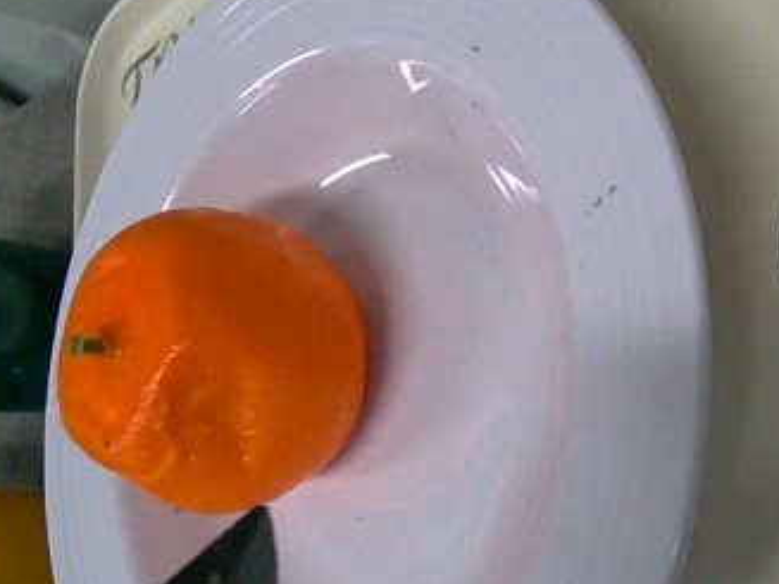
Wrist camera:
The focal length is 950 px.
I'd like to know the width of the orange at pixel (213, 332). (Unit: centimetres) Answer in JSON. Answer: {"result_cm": 7.0}
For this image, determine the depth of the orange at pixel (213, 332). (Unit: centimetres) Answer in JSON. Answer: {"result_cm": 20.5}
